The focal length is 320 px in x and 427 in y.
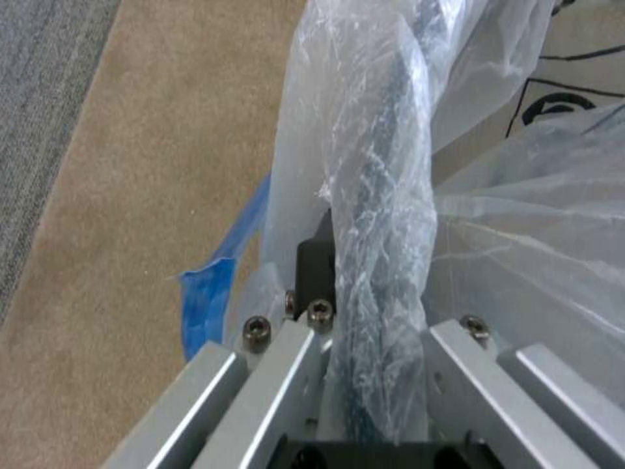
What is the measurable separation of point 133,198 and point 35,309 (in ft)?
0.520

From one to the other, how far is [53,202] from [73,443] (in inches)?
9.71

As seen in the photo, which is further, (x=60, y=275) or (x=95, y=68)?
(x=95, y=68)

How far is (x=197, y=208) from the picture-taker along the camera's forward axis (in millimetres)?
478

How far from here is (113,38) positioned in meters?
0.555

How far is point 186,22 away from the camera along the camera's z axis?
22.85 inches

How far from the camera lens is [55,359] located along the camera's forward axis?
0.392 m

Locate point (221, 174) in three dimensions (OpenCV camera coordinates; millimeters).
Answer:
(-145, -74, 509)

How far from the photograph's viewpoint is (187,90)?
546mm

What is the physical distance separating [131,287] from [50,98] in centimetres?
30.2

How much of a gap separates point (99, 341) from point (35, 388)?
0.079m

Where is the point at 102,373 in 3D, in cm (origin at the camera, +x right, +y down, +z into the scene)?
(-26.3, 13.1, 39.4)

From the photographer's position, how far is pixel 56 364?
0.391 meters

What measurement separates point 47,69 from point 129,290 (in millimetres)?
344

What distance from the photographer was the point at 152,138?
1.670ft

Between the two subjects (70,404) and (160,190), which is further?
(160,190)

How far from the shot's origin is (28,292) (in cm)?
40.8

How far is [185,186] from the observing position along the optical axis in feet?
1.607

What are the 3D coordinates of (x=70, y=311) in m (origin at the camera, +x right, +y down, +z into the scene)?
(-0.311, 0.074, 0.405)

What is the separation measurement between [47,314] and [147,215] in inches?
5.95

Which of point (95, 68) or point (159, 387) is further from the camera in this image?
point (95, 68)
